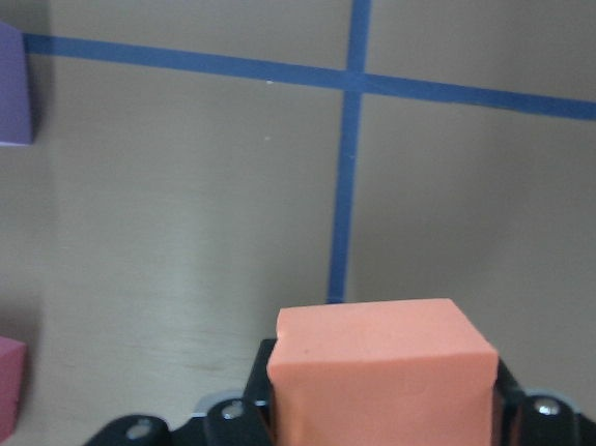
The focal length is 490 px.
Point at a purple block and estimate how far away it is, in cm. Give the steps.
Pixel: (15, 100)
Edges: (16, 29), (16, 144)
Span in the image = 144 − 29 = 115 px
Physical span ≈ 5.8 cm
Depth = focal length × physical span / span in the image = 490 × 5.8 / 115 = 24.7 cm
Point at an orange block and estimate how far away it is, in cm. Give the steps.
Pixel: (384, 383)
Edges: (275, 397), (491, 397)
Span in the image = 491 − 275 = 216 px
Physical span ≈ 5.7 cm
Depth = focal length × physical span / span in the image = 490 × 5.7 / 216 = 12.9 cm
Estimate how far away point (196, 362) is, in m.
0.28
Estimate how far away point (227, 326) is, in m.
0.28
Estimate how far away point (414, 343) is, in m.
0.14
